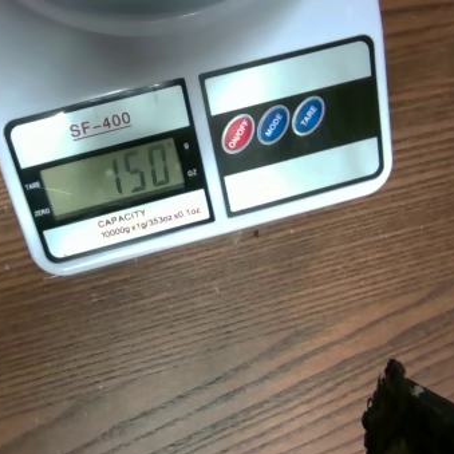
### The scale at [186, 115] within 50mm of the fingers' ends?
Nope.

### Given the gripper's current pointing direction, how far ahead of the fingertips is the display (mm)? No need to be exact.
88mm.

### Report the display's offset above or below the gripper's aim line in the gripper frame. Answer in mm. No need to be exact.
20mm up.

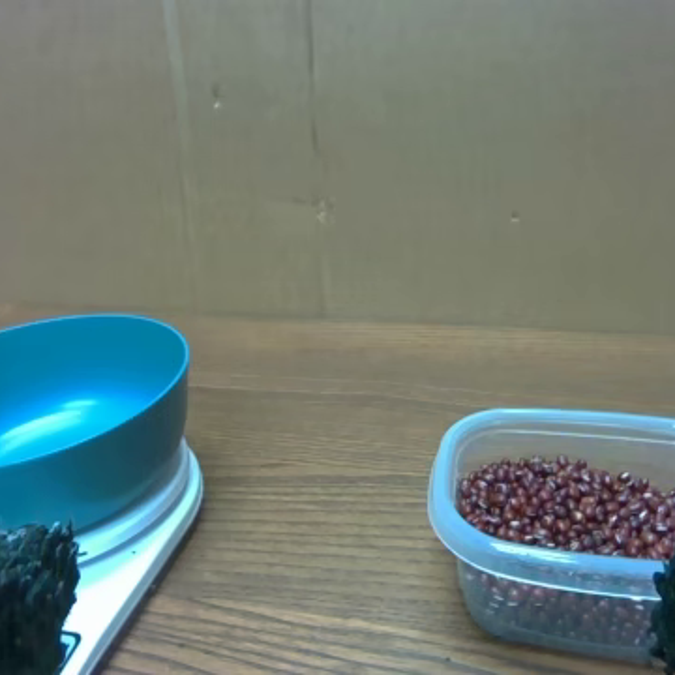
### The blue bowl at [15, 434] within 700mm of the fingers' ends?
Yep.

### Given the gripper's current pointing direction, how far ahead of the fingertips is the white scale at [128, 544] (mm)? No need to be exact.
174mm.

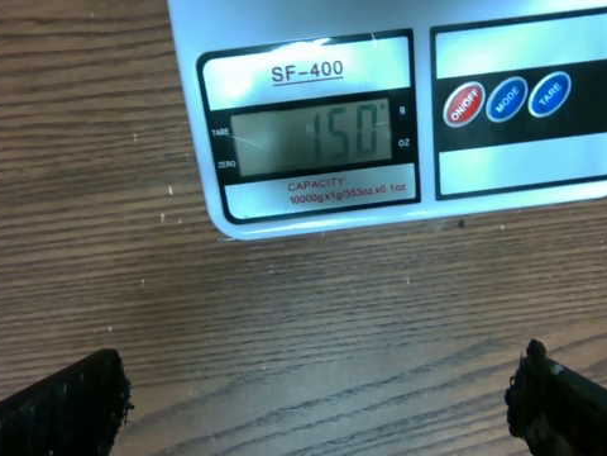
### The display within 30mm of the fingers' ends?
Nope.

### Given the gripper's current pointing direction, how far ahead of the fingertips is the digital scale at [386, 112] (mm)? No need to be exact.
66mm.

